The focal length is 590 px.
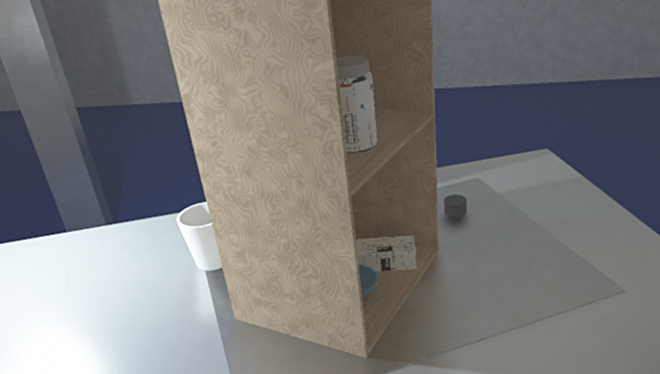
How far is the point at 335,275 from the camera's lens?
0.761 metres

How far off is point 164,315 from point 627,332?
686mm

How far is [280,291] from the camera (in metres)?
0.830

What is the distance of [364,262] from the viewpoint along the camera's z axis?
3.156 ft

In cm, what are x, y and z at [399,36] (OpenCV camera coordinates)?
(10.2, -21.9, 86.7)

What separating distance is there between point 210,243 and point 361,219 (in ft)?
0.867

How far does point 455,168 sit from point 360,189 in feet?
1.148

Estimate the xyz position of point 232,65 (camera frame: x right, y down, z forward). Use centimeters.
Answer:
(-11.2, -13.8, 69.2)

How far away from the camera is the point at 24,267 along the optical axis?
1127mm

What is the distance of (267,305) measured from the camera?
85.9cm

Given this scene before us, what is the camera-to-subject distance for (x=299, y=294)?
0.812 metres

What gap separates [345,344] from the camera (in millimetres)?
812

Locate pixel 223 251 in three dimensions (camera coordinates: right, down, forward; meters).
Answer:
(-0.152, 0.092, 0.853)

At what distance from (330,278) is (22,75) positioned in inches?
71.00

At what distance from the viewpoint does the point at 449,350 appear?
79.8cm

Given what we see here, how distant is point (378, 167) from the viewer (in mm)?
752

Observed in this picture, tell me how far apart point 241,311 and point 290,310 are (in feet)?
0.329

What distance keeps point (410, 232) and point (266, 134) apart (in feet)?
1.306
